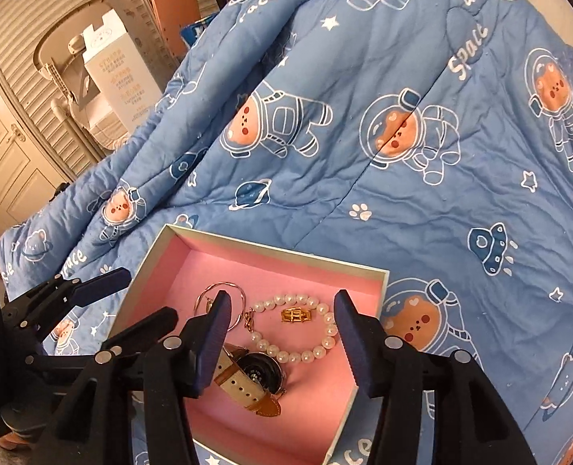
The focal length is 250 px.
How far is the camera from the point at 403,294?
6.96 inches

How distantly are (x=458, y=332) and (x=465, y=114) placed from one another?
0.624 ft

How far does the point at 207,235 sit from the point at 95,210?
21.5 centimetres

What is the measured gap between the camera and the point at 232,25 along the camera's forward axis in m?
0.240

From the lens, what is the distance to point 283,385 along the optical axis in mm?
158

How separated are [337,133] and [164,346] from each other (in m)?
0.206

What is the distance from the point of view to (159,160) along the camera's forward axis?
0.248 m

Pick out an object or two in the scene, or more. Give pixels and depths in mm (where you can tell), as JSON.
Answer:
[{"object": "pearl bracelet", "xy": [293, 357]}, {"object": "watch", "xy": [254, 367], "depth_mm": 164}, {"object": "shallow box", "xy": [282, 249]}]

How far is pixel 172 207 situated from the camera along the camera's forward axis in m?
0.297

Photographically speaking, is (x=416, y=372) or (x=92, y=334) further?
(x=92, y=334)

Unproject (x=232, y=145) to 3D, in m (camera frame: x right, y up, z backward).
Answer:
(-0.053, 0.087, -0.231)

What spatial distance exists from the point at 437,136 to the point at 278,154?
157 millimetres

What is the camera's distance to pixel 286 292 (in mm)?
203

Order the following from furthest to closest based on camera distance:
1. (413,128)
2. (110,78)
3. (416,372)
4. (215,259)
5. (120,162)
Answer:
(110,78), (120,162), (215,259), (413,128), (416,372)

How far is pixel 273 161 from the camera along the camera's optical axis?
24.1 centimetres

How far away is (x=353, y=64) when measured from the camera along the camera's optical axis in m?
0.160

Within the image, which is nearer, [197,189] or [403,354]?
[403,354]

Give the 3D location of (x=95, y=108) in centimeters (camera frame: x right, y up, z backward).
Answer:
(-90.9, 59.3, -79.7)
